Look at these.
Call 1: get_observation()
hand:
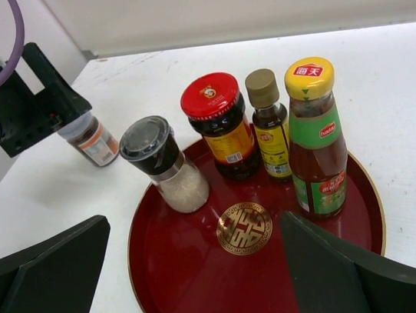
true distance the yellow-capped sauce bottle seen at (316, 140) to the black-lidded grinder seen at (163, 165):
16.3 centimeters
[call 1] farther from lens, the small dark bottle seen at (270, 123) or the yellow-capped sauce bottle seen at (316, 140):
the small dark bottle
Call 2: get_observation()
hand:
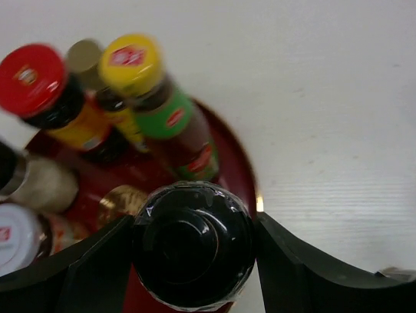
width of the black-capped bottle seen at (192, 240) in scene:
5.4 centimeters
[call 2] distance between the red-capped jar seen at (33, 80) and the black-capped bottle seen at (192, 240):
20.1 centimeters
